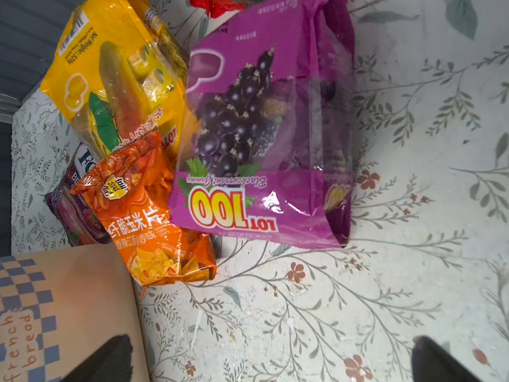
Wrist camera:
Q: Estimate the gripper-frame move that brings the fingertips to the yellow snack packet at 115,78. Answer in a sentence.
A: From the current fingertip position, the yellow snack packet at 115,78 is reached by moving 147 mm to the left, 53 mm up and 230 mm forward.
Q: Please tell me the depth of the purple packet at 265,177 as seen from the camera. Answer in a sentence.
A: Along the camera's viewing axis, the purple packet at 265,177 is 169 mm out.
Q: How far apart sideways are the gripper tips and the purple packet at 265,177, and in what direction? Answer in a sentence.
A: The left/right displacement of the purple packet at 265,177 relative to the tool tip is 2 mm to the left.
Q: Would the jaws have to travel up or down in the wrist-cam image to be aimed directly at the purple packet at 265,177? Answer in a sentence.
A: The gripper, to aim squarely at the purple packet at 265,177, must move in the image up.
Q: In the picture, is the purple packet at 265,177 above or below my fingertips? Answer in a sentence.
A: In the picture, the purple packet at 265,177 is above the fingertips.
